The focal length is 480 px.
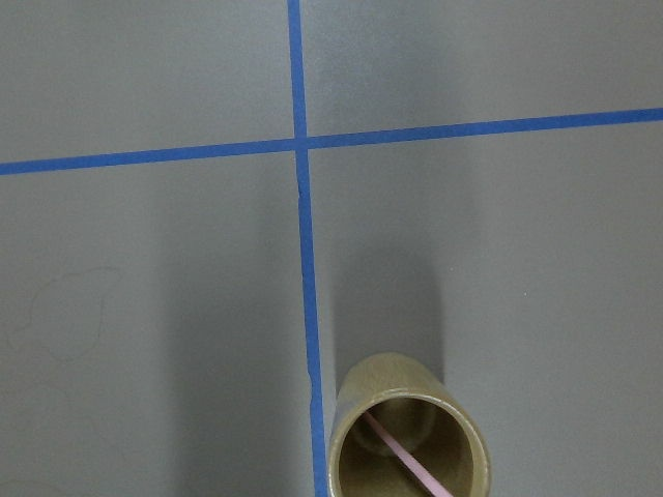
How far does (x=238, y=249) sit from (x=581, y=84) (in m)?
0.302

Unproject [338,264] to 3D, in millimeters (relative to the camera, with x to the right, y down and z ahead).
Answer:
(4, 14, 378)

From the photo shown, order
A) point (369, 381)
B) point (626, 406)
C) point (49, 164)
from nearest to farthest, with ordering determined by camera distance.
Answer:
1. point (369, 381)
2. point (626, 406)
3. point (49, 164)

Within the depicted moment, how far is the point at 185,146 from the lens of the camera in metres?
0.394

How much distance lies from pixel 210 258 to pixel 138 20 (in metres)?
0.214

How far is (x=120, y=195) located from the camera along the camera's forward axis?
1.290 ft

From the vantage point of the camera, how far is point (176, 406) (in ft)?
1.232

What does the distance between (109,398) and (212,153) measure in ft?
0.695

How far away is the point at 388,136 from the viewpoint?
1.261 ft

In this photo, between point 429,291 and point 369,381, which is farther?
point 429,291

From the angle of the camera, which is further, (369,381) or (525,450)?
(525,450)

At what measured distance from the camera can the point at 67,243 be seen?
0.392 metres

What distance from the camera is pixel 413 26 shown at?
1.282 feet

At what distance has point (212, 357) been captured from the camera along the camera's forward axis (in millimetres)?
377

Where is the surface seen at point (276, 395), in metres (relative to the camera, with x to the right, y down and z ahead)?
(-0.044, 0.115, 0.372)

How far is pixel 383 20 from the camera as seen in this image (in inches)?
15.47

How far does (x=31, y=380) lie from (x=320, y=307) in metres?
0.241

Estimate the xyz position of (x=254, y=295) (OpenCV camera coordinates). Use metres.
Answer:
(-0.062, 0.039, 0.379)

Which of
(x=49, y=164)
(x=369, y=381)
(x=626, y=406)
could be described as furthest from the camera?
(x=49, y=164)

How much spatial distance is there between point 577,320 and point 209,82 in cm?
34.8

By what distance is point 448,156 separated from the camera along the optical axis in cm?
38.0

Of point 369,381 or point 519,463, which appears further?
point 519,463
